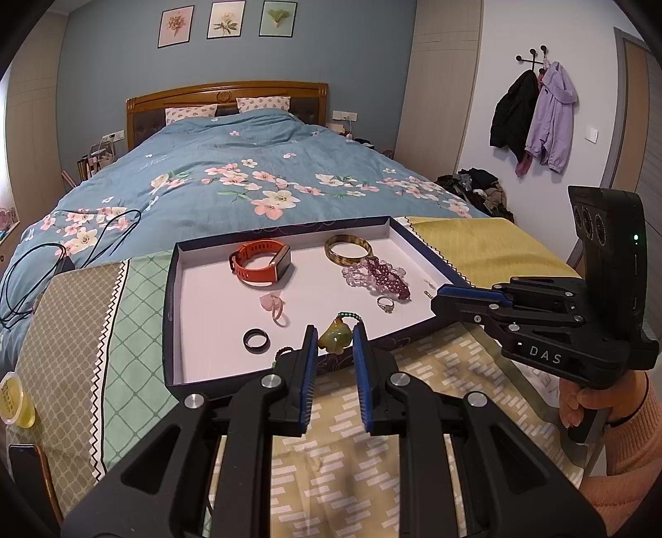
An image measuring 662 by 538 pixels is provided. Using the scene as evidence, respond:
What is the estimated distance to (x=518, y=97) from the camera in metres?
1.029

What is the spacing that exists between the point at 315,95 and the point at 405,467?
2415 millimetres

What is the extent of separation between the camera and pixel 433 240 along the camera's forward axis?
1.285 feet

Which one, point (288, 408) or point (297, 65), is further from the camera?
point (297, 65)

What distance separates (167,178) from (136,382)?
0.747m

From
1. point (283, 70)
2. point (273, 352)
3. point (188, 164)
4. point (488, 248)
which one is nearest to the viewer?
point (273, 352)

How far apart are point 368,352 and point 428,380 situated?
133mm

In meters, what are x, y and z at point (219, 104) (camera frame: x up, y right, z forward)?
(1.310, -0.924, 1.608)

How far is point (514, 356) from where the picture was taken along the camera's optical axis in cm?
11.1

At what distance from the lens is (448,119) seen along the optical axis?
5.816 feet

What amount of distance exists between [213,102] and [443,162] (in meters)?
2.027

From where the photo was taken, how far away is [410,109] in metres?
2.174

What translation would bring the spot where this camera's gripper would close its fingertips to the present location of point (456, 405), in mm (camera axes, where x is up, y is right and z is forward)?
(-12, 42, -61)

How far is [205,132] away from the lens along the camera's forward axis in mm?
1357

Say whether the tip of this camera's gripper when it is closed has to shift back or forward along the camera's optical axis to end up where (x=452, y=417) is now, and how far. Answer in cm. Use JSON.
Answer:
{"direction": "back", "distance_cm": 6.7}

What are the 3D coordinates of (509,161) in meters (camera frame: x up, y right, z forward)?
(0.742, 1.233, 1.369)

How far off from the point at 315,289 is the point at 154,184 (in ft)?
2.473

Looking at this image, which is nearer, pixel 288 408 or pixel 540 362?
pixel 288 408

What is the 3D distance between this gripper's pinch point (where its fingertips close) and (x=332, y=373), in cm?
8.0

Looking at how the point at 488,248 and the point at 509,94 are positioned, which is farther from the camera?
the point at 509,94

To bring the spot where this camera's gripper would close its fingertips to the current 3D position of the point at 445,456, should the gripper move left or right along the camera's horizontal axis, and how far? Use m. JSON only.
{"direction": "right", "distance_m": 0.028}

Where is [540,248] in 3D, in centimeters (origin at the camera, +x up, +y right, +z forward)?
(3.9, 45.7, 42.7)

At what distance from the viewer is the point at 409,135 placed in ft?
7.527

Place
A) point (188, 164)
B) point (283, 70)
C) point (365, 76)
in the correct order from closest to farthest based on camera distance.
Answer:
point (188, 164) < point (283, 70) < point (365, 76)

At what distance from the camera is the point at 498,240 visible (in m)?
0.434

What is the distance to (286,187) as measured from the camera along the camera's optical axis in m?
0.682

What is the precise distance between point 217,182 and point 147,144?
4.077 ft
